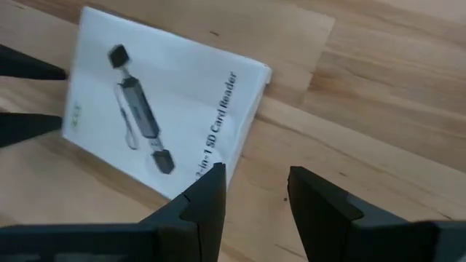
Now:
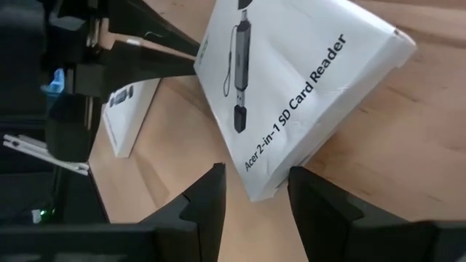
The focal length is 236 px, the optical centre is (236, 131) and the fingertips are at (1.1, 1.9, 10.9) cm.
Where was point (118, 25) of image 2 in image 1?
out of view
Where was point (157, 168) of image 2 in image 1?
[21, 219]
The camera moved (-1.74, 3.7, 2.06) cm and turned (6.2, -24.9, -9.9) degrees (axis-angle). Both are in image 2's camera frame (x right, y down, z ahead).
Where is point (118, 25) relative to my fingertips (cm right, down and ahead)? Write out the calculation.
Match in image 1: out of view, so can't triangulate
Estimated depth ≈ 14.4 cm
Right of the camera ≈ -7.3 cm
Down from the camera ≈ -6.6 cm
Offset = (right, down, depth) - fingertips = (-7.3, -6.6, 14.4) - (1.1, 1.9, 10.9) = (-8.4, -8.5, 3.5) cm
Between the fingers? no
